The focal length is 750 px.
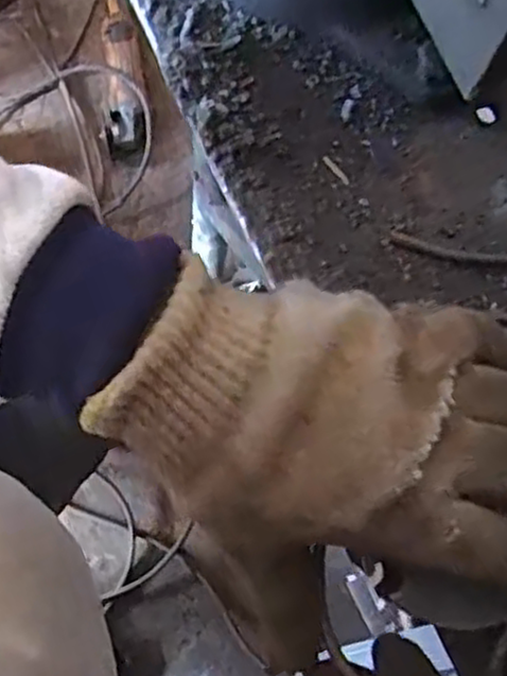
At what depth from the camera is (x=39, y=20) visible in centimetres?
131.8

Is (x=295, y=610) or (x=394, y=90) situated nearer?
(x=295, y=610)

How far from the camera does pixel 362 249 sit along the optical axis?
0.37m

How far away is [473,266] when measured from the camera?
375mm

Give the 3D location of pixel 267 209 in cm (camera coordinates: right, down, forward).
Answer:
(0.6, -6.3, 36.9)

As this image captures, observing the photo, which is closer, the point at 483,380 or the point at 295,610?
the point at 483,380

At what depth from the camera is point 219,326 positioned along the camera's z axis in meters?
0.25

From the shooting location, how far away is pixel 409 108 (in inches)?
15.09

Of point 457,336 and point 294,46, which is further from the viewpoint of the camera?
point 294,46

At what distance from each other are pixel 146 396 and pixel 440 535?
0.336ft

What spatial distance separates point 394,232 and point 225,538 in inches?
7.19

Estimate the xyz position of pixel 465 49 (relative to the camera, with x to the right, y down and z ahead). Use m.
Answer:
(0.083, -0.114, 0.303)

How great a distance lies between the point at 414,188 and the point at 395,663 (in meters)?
0.22

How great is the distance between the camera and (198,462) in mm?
247

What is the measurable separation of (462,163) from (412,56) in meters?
0.06

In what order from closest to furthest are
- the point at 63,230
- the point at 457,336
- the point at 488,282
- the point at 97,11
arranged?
1. the point at 63,230
2. the point at 457,336
3. the point at 488,282
4. the point at 97,11

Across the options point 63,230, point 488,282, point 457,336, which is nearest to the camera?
point 63,230

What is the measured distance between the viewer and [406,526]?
24.1 centimetres

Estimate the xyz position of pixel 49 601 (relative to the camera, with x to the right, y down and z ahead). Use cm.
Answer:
(-8.1, 10.3, 29.1)

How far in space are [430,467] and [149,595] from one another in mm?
1036

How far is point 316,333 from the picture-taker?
0.25m

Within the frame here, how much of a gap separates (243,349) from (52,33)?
125.8cm

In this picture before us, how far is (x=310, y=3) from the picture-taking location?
14.48 inches
